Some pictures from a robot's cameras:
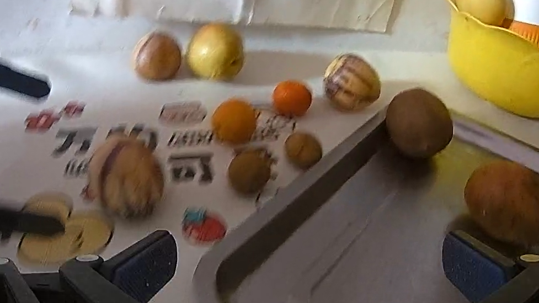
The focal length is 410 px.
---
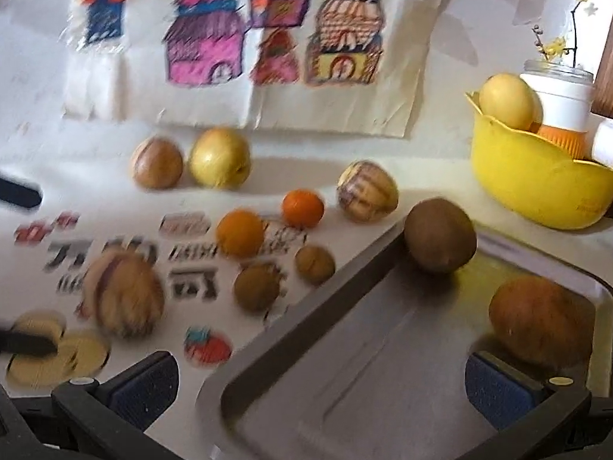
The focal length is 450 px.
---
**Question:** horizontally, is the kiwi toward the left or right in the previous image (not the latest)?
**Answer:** right

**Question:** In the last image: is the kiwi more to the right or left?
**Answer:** right

